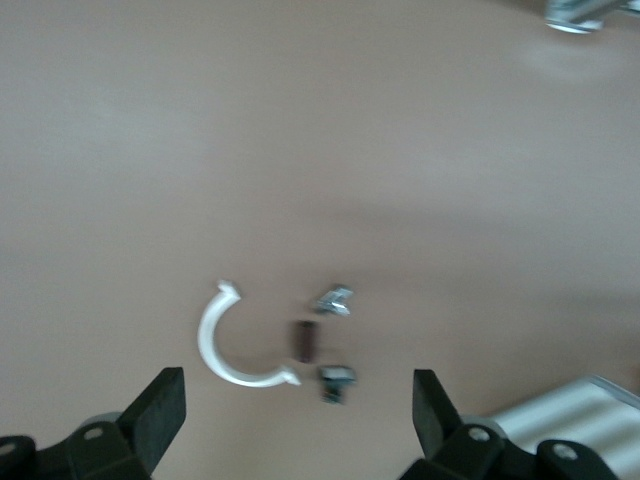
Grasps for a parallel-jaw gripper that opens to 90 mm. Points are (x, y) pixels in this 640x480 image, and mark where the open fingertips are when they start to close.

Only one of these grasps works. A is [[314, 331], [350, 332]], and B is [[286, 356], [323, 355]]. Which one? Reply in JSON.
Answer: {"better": "B", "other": "finger_hits_object"}

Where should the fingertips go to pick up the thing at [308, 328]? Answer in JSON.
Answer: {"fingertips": [[291, 340], [322, 340]]}

